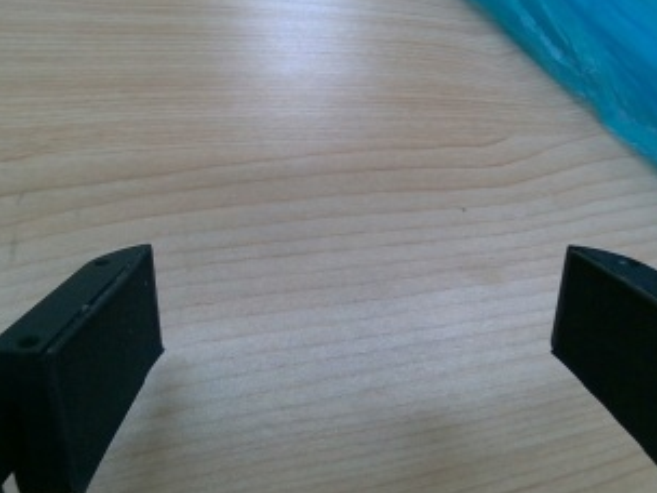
[INFO] real distance the surface at (297, 163) to the surface at (228, 37): 0.067 metres.
[INFO] direct distance the surface at (424, 271)–the surface at (504, 208): 0.041 metres.
[INFO] depth of the surface at (297, 163): 0.154 metres.
[INFO] the surface at (228, 37) depth estimate: 0.180 metres.
